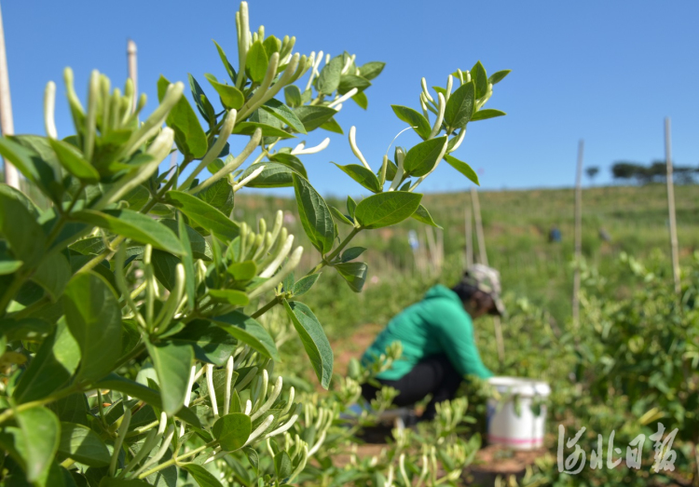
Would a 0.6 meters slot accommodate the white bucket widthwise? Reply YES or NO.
YES

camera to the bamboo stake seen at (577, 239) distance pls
Roughly 4.62 meters

